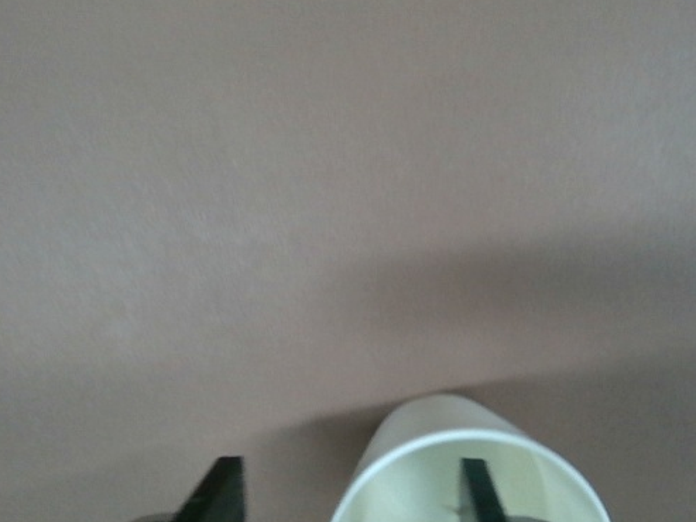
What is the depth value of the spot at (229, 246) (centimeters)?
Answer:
From where the picture was taken, the spot at (229, 246) is about 22.1 centimeters away.
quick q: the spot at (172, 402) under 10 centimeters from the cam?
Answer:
No.
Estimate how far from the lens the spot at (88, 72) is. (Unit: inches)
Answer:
The estimated depth of the spot at (88, 72) from the camera is 8.9 inches.
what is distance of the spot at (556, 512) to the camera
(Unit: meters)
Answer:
From where the picture was taken, the spot at (556, 512) is about 0.159 meters away.
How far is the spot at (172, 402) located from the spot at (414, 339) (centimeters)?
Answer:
Going straight from the spot at (172, 402) to the spot at (414, 339) covers 10.1 centimeters.
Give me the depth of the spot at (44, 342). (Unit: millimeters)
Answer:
Seen from the camera, the spot at (44, 342) lies at a depth of 226 millimeters.
